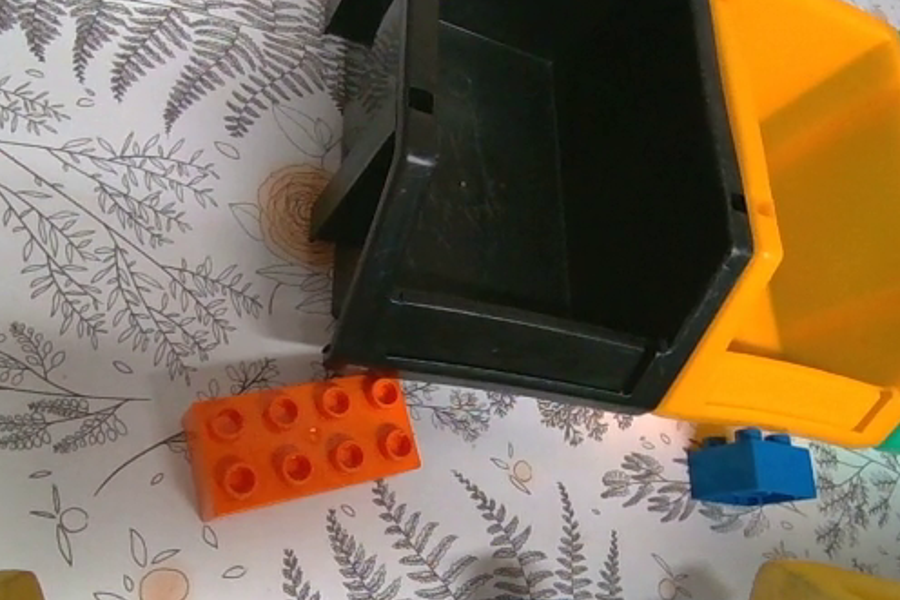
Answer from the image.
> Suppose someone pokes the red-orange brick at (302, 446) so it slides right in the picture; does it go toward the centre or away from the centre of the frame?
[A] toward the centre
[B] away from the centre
A
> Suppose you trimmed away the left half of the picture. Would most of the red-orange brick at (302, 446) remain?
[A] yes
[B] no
B
